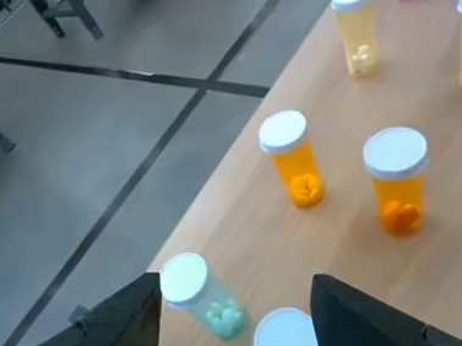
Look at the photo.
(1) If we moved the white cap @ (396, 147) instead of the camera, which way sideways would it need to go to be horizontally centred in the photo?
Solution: left
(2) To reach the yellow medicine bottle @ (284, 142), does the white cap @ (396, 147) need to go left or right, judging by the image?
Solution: left
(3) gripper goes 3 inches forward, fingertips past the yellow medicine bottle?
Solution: No.
